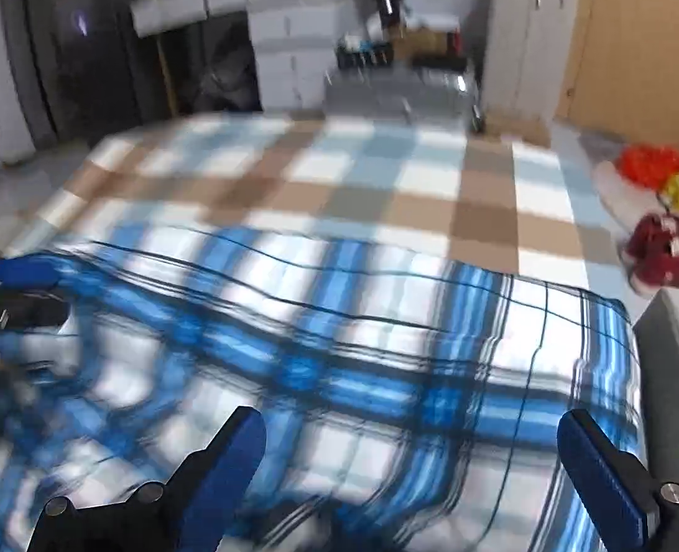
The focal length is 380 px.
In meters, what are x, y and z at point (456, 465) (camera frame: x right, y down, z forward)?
(0.055, 0.092, 0.165)

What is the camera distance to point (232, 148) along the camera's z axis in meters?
0.42

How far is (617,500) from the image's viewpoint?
0.05 meters

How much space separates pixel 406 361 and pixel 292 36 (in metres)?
1.27

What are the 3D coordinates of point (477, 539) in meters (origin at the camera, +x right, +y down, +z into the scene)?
(0.058, 0.121, 0.138)

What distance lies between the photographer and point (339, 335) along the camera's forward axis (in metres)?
0.22

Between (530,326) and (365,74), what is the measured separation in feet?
3.00

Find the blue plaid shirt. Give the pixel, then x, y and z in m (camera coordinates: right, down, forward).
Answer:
[376,343], at (0.021, 0.038, 0.216)

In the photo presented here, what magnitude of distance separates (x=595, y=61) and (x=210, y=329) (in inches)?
64.98

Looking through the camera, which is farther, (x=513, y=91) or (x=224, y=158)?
(x=513, y=91)

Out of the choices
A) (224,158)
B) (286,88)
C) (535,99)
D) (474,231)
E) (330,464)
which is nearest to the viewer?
(330,464)

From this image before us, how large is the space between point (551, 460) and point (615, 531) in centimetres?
11.7

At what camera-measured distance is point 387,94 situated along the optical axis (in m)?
0.93

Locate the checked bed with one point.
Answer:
(401, 182)

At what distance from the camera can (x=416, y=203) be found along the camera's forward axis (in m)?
0.32

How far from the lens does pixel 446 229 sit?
29.2cm

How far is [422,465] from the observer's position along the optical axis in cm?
17.0

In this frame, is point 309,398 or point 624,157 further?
point 624,157

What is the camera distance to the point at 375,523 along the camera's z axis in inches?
5.96
